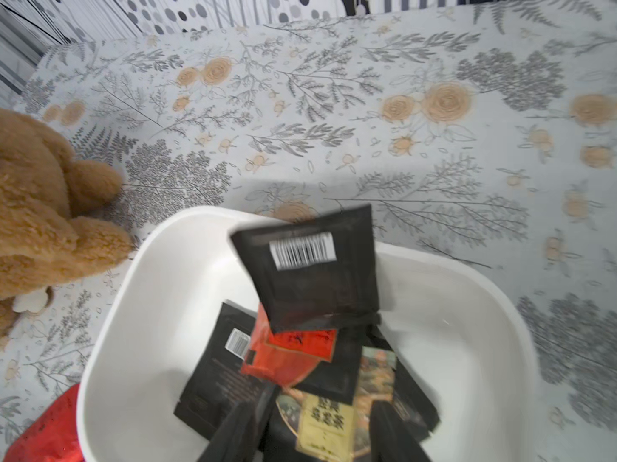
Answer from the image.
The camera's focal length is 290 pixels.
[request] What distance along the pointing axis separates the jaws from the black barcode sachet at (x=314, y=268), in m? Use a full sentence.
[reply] The along-axis distance from the fingertips to the black barcode sachet at (x=314, y=268) works out to 0.090 meters.
